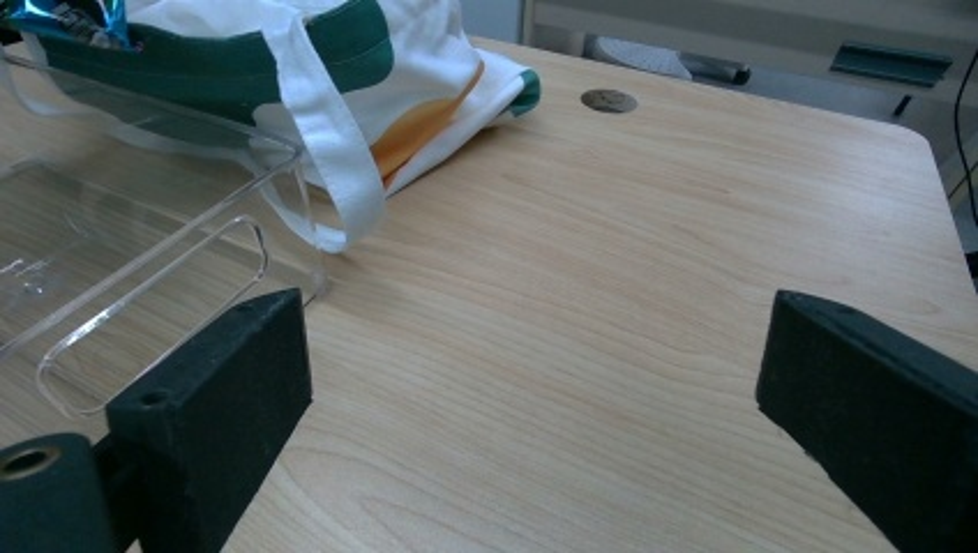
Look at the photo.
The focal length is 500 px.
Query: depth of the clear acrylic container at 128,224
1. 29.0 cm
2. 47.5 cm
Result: 1.
